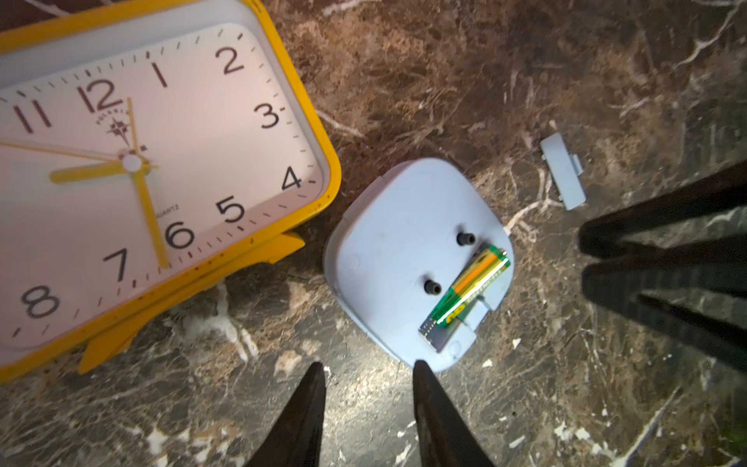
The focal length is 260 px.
Relative to where the hand is now, is the green-and-yellow battery located at (491, 261) left or right?

right

What's the depth of the green-and-yellow battery located at (491, 261) in this frame? [cm]

13.6

Along the gripper's forward direction, how far do the fingertips have left to the yellow clock? [cm]

4.8

Alignment to the yellow clock, two components please: lateral and vertical. [cm] Use signs: + is left and down.

+8.2, -6.2

